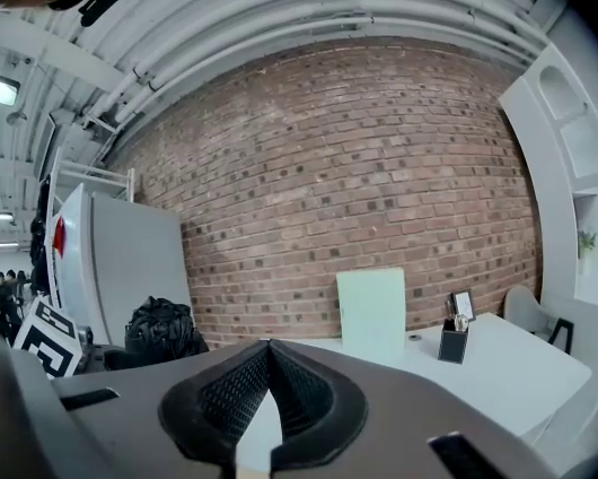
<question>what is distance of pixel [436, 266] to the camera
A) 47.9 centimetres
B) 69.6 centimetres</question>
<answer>B</answer>
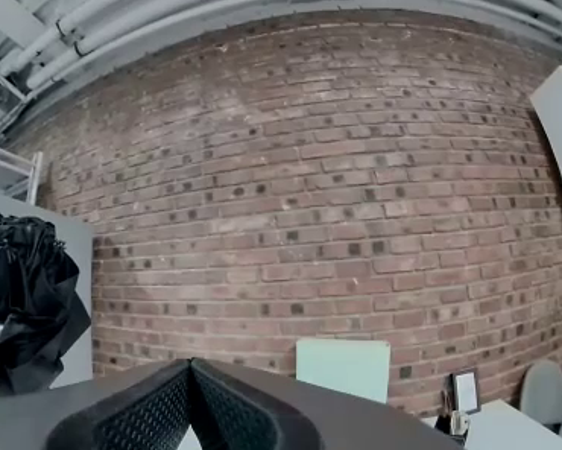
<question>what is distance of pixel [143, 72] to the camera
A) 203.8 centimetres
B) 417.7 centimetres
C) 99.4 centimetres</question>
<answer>C</answer>
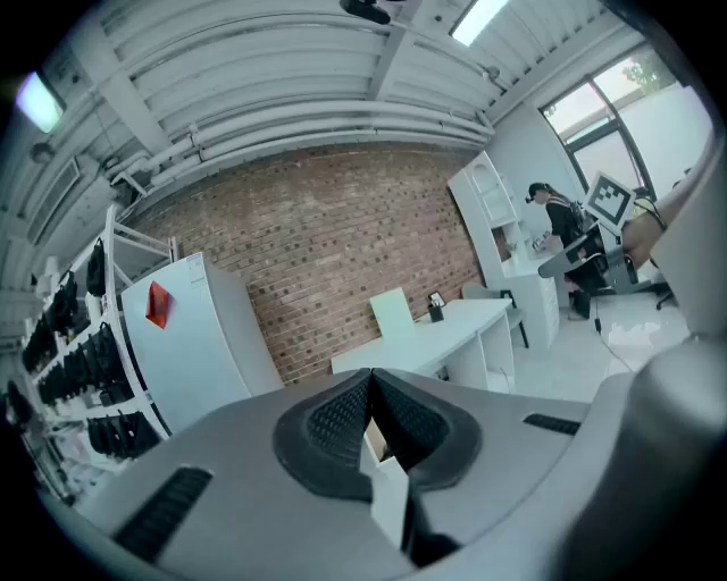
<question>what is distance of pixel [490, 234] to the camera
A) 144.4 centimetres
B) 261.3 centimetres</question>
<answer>A</answer>
